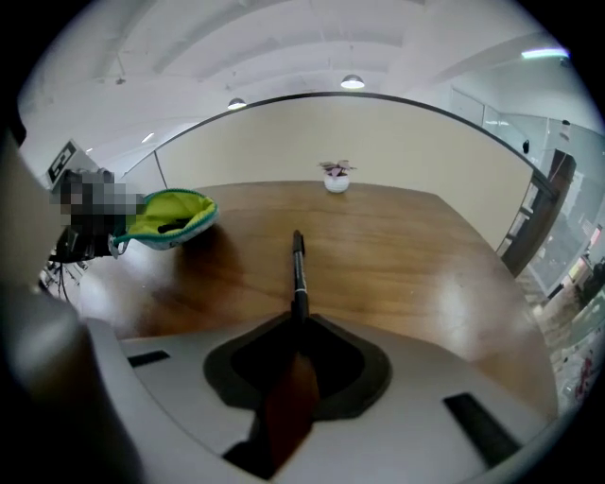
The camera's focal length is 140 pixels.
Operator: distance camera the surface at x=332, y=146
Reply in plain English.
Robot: From the lens, the surface at x=332, y=146 is about 36.8cm away.
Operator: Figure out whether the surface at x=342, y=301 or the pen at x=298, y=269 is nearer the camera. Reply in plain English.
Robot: For the pen at x=298, y=269 versus the surface at x=342, y=301, closer to the camera is the surface at x=342, y=301.
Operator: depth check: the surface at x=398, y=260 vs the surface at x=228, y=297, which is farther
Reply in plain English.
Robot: Measured from the camera, the farther of the surface at x=398, y=260 and the surface at x=228, y=297 is the surface at x=398, y=260.
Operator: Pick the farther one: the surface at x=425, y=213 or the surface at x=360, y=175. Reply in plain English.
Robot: Given the surface at x=425, y=213 and the surface at x=360, y=175, the farther one from the lens is the surface at x=360, y=175.
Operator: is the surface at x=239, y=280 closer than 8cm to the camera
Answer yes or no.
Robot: no
